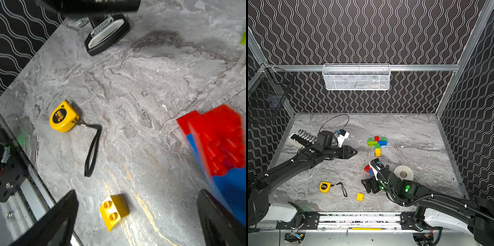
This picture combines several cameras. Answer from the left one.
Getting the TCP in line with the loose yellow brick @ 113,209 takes 3 cm to the left and 10 cm down.
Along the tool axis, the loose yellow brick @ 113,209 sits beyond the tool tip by 5 cm.
